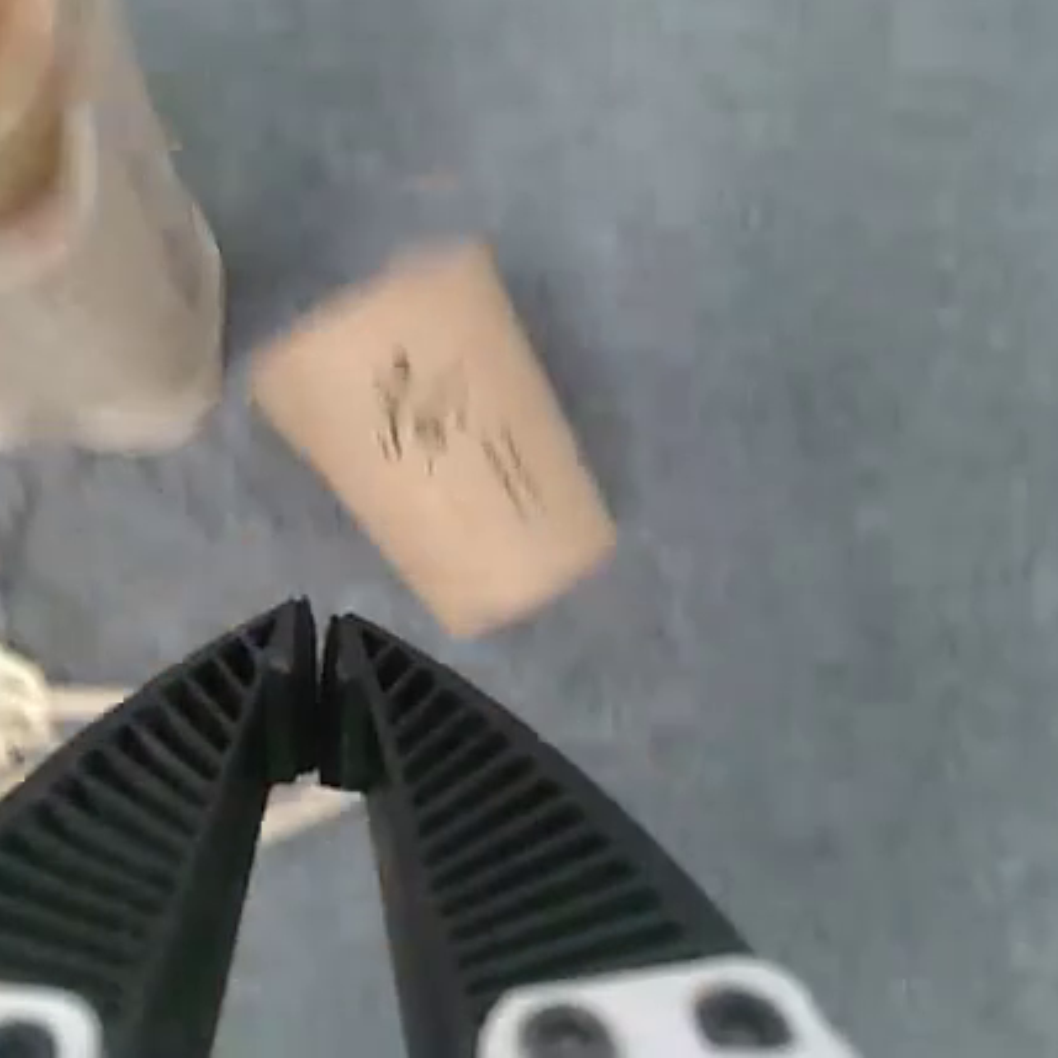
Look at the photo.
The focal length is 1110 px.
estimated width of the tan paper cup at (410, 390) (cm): 6.0
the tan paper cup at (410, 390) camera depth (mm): 267
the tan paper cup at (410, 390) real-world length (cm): 8.9
